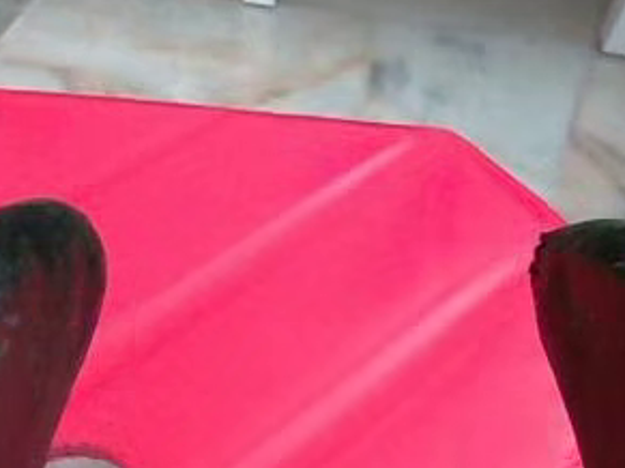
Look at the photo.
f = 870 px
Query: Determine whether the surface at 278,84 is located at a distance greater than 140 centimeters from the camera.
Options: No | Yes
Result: No
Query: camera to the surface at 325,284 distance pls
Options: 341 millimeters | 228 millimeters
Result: 228 millimeters
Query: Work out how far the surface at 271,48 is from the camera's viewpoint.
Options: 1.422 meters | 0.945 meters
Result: 0.945 meters
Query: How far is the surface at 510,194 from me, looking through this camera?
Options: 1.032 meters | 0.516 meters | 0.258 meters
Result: 0.258 meters
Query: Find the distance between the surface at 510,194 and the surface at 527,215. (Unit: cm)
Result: 0.9 centimeters
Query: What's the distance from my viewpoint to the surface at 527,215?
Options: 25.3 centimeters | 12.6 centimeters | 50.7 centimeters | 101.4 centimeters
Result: 25.3 centimeters
